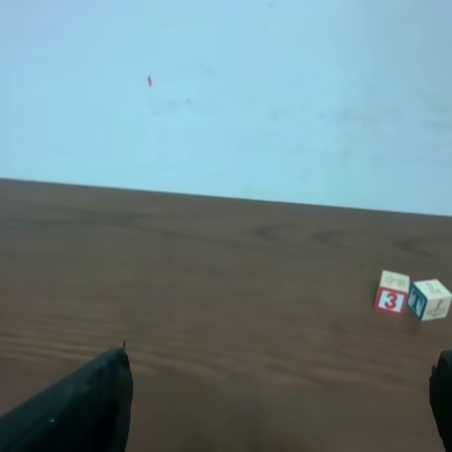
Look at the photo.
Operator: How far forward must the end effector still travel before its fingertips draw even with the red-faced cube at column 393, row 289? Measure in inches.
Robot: 10.9
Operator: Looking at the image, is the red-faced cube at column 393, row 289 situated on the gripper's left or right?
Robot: right
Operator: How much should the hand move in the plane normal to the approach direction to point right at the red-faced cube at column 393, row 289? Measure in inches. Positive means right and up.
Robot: (4.4, -6.6)
